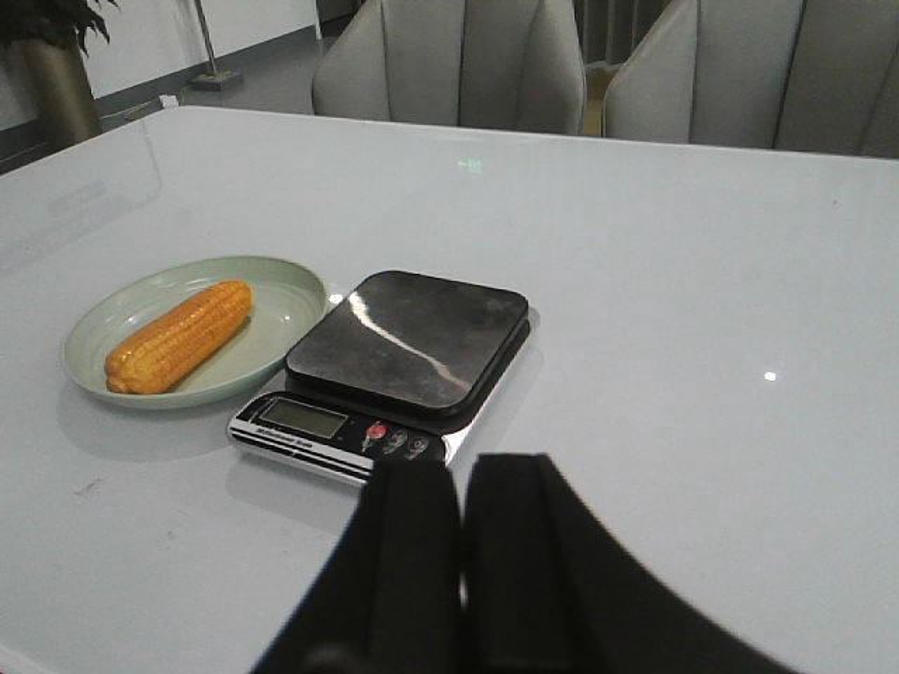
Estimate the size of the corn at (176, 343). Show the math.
Physical span ≈ 12.7 cm
Edge pixels: (110, 388), (251, 294)
Span in the image = √((251 − 110)² + (388 − 294)²) = 169 px
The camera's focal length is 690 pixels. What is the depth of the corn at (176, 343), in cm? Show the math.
Depth = focal length × physical span / span in the image = 690 × 12.7 / 169 = 51.9 cm
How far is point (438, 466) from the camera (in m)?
0.109
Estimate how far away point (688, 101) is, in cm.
108.1
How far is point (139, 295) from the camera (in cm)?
59.0
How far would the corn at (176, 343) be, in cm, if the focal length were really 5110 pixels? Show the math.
Depth = focal length × physical span / span in the image = 5110 × 12.7 / 169 = 384.0 cm
